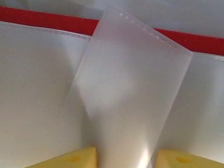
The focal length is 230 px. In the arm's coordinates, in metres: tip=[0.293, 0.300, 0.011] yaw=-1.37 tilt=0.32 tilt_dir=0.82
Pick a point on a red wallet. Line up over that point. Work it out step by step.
Red wallet: pixel (0, 11)
Going straight down, the gripper lands at: (132, 158)
Error right in the picture ~ -0.053 m
Error up in the picture ~ 0.058 m
Picture right, in the arm's axes = (cos(yaw), sin(yaw)) = (cos(-1.37), sin(-1.37)) = (0.199, -0.980)
Picture up, in the arm's axes = (-sin(yaw), cos(yaw)) = (0.980, 0.199)
Move = error right * picture right + error up * picture up = -0.053 * (0.199, -0.980) + 0.058 * (0.980, 0.199) = (0.046, 0.063) m
Goal = tip + move = (0.293, 0.300) + (0.046, 0.063) = (0.339, 0.363) m
Length of the move = sqrt(0.046**2 + 0.063**2) = 0.078 m
Lined up before moving (within 0.02 m)? 0.078 >= 0.02, so no
